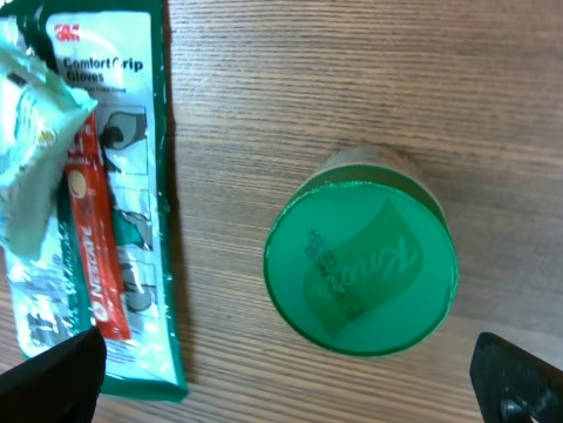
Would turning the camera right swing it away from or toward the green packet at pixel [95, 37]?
Away from.

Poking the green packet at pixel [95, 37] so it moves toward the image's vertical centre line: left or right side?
Left.

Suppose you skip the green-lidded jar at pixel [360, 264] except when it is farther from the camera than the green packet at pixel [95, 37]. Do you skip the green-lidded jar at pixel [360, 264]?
Yes.

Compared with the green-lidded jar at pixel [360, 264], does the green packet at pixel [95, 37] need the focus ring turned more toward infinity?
Yes.

